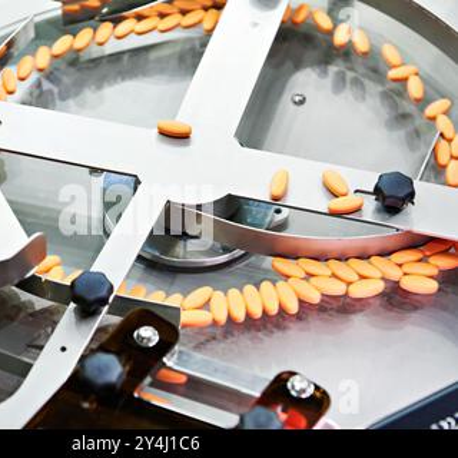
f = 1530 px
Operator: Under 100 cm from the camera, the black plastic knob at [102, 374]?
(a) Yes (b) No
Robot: a
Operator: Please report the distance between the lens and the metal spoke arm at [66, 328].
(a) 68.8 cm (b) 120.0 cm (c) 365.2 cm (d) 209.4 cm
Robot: a
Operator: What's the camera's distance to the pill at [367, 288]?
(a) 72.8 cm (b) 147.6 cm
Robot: a
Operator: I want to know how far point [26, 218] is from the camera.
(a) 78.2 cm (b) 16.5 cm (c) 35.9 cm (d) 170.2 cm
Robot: a
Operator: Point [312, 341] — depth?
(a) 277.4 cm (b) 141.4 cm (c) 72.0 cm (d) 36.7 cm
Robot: c
